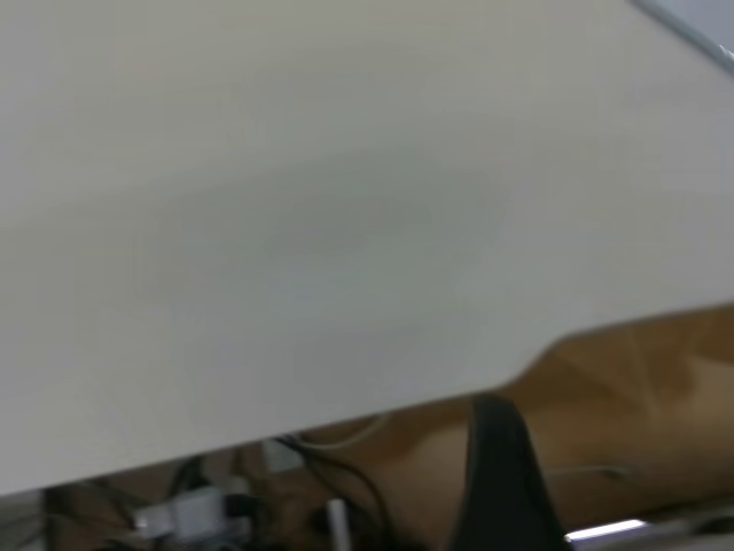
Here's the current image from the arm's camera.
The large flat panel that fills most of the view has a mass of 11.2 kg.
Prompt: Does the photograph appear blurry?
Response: Yes, the photograph appears blurry.

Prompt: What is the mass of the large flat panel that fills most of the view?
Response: 11.2 kg

Prompt: please estimate depth for the surface at 22,216
[centimeters]
Response: 49.4 centimetres

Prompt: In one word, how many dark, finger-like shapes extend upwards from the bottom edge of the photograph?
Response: One

Prompt: What's the z-distance of the surface at 44,331 from the camera? [centimeters]
Response: 47.4 centimetres

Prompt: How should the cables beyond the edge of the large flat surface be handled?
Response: Gently, without pulling or snagging them.

Prompt: Say the depth of the spot seen at 703,22. [centimeters]
Response: 50.8 centimetres

